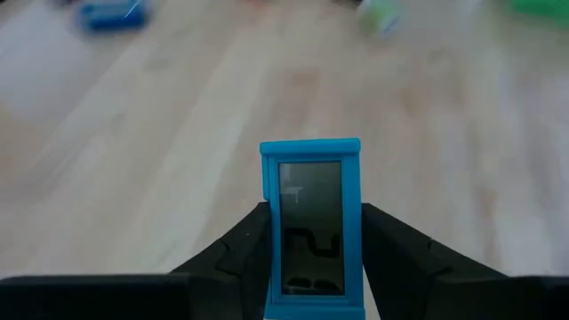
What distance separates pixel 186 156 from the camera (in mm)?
217

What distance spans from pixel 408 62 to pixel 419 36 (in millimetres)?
52

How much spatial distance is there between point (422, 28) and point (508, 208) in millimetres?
220

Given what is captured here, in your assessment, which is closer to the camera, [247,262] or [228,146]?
[247,262]

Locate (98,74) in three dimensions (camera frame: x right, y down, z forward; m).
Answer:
(-0.170, -0.080, 0.258)

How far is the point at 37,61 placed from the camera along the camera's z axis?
26.1 centimetres

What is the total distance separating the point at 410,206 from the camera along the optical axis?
0.21 meters

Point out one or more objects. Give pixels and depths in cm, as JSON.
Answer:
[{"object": "blue block", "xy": [310, 221], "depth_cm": 9.9}]

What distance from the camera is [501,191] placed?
21.7 cm

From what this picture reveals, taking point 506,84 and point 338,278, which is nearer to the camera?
point 338,278

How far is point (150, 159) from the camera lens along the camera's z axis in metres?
0.21

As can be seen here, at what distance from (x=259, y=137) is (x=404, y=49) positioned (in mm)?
191

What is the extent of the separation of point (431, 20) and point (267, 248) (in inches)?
14.12

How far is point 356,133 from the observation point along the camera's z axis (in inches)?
9.38

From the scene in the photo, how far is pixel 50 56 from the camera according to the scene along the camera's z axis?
266 millimetres

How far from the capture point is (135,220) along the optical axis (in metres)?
0.19

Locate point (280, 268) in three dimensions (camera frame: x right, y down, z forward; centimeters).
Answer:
(-0.2, 3.6, 9.8)

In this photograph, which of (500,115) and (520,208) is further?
(500,115)
